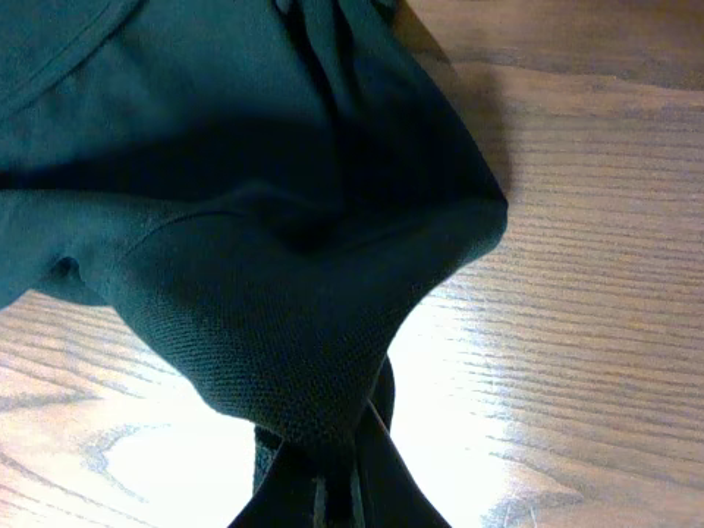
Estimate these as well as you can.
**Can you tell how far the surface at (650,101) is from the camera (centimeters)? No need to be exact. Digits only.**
20

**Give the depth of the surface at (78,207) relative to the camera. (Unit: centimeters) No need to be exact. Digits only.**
23

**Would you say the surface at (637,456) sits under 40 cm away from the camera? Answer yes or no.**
yes

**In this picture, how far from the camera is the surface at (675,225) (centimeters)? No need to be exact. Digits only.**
21

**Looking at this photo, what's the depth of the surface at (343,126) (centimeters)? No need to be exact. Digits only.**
22

